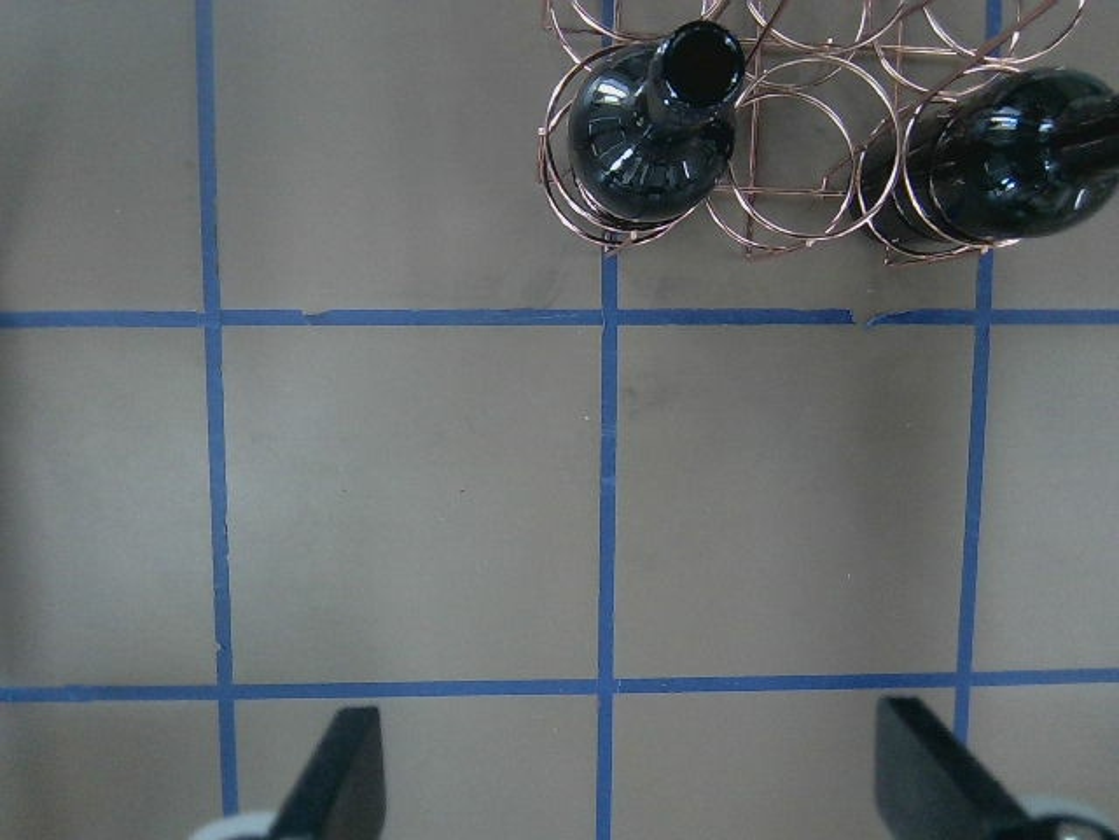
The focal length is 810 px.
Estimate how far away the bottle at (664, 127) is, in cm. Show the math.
Actual span ≈ 6.8 cm
Opposite edges: (633, 46), (694, 204)
Span in pixels = √((694 − 633)² + (204 − 46)²) = 169 px
Depth = focal length × actual span / span in pixels = 810 × 6.8 / 169 = 32.6 cm
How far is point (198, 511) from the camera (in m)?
0.506
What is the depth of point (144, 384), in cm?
49.7
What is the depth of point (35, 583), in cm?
50.7
